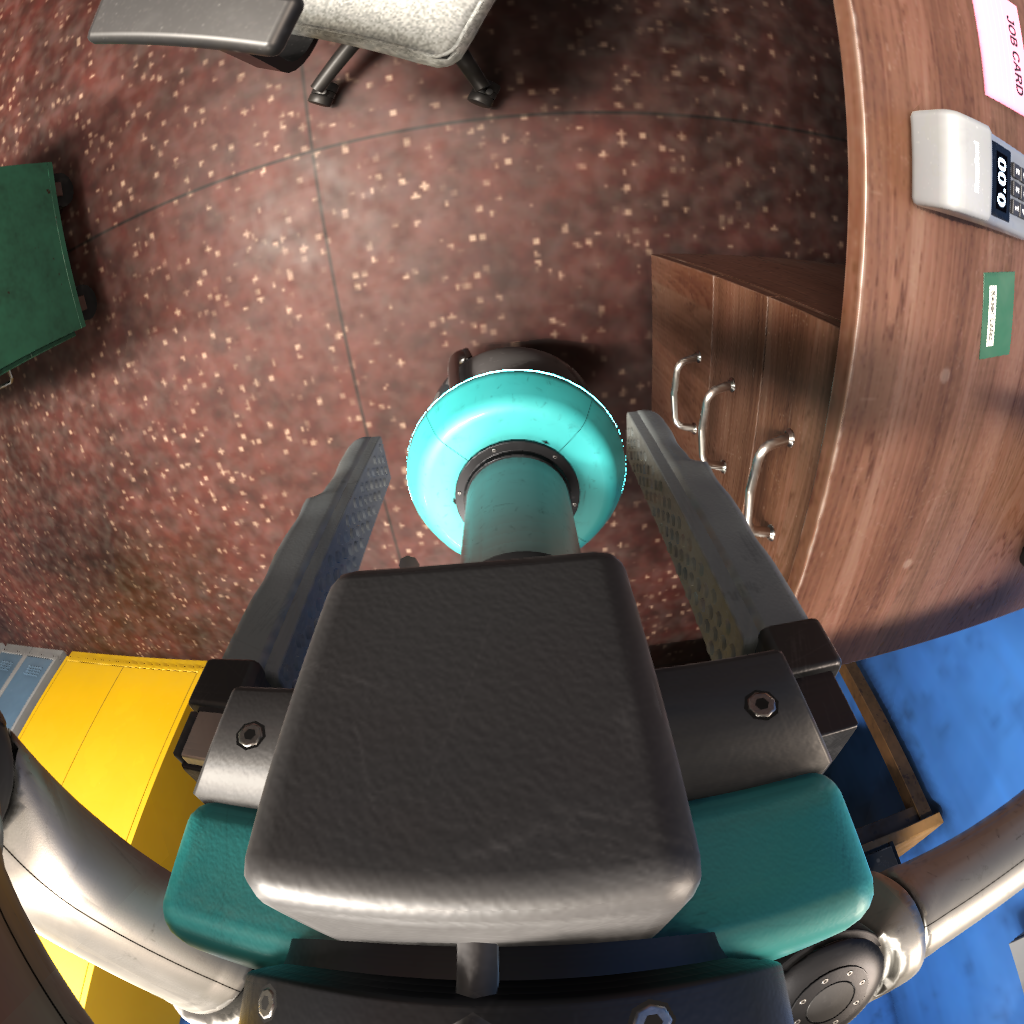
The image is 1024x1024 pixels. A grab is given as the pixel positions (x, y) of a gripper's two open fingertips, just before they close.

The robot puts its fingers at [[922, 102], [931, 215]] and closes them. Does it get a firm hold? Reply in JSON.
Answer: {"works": true}

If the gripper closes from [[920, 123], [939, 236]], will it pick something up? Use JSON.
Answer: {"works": false, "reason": "slips"}

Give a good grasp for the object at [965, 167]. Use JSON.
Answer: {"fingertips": [[924, 105], [941, 218]]}

